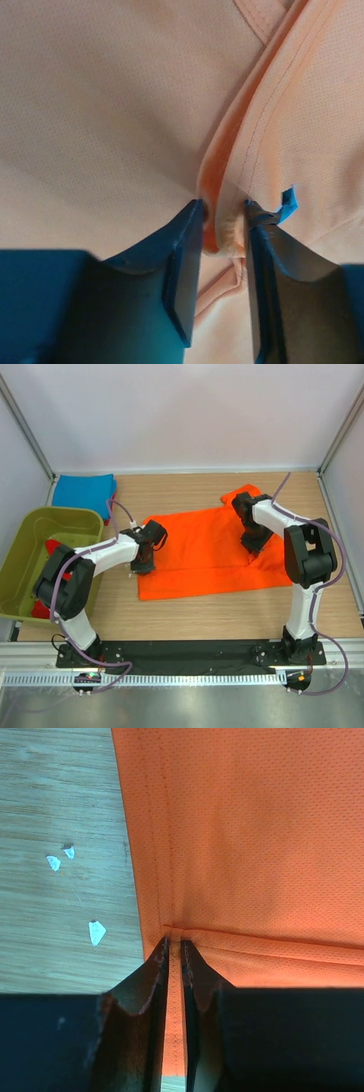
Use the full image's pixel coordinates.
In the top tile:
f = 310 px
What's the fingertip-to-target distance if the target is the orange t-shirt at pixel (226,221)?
0.8 centimeters
